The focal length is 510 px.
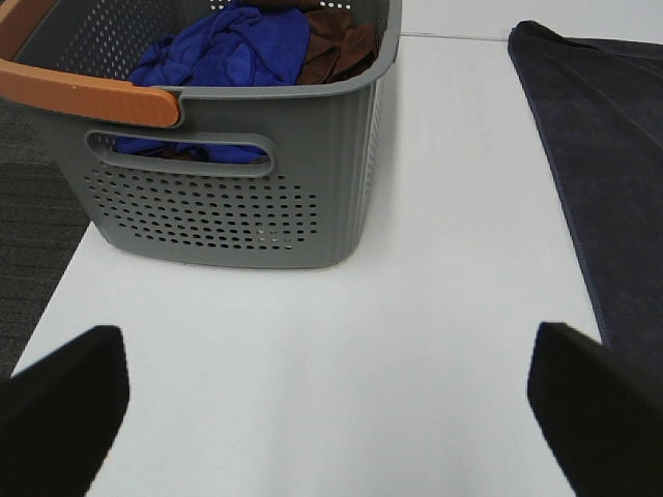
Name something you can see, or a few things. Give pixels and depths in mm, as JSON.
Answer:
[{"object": "orange handle", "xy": [88, 98], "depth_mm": 294}, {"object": "basket", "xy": [233, 155], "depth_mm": 439}]

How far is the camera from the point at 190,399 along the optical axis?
370mm

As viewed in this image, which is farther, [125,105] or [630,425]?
[125,105]

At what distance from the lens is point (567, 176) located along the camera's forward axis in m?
0.52

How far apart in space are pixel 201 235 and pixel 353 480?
0.21 m

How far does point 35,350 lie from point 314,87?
0.30 metres

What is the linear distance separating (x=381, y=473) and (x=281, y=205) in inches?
7.60

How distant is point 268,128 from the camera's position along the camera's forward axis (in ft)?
1.01

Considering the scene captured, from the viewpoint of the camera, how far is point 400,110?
588 mm

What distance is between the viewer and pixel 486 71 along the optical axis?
0.64m

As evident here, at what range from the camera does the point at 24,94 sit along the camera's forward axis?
0.994 ft

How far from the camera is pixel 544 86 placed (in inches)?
24.20

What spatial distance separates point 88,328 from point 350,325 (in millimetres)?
207

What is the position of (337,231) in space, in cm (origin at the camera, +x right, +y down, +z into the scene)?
(0.6, 0.4, 40.1)

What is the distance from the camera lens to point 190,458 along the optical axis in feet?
1.13

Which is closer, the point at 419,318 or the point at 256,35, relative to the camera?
the point at 419,318

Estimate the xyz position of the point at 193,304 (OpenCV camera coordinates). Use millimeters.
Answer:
(-112, 65, 421)

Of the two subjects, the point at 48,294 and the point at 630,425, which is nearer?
the point at 630,425
